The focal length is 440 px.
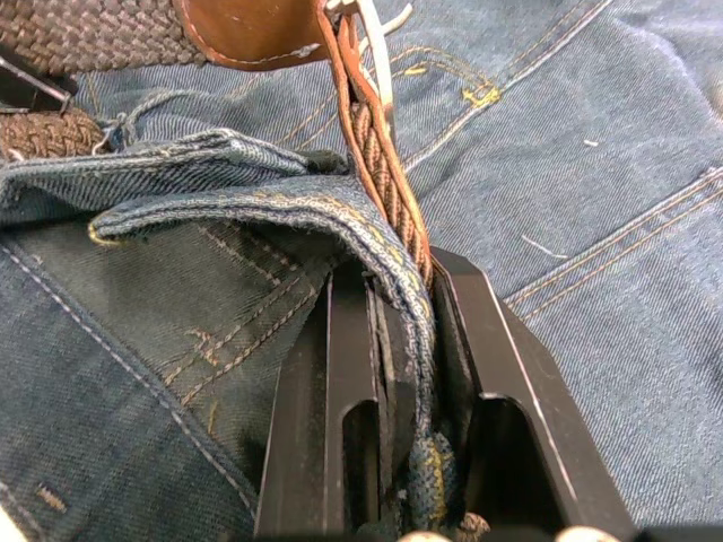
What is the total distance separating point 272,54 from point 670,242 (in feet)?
0.36

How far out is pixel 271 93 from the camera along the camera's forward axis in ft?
0.46

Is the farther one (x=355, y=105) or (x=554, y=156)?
(x=554, y=156)

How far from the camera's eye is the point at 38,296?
99 millimetres

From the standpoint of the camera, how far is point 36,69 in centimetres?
10.5

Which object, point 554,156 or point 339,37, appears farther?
point 554,156

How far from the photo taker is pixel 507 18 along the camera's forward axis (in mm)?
153

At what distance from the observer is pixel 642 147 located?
130 millimetres

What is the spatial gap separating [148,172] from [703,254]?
13.3 centimetres

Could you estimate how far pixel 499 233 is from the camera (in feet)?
0.38

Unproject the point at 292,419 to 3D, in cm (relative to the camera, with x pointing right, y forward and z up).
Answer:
(-0.9, 5.7, -2.0)

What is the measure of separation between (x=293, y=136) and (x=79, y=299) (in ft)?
0.24

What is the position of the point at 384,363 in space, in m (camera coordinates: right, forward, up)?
(0.003, 0.064, -0.014)

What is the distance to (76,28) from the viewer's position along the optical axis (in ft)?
0.34

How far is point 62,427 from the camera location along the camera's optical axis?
3.39 inches

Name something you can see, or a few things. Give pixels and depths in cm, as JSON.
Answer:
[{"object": "denim waistband", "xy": [260, 197], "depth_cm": 7.8}, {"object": "silver buckle", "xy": [368, 34], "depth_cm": 8.3}]

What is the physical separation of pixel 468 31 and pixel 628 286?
3.91 inches

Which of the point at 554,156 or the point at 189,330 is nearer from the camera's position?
the point at 189,330
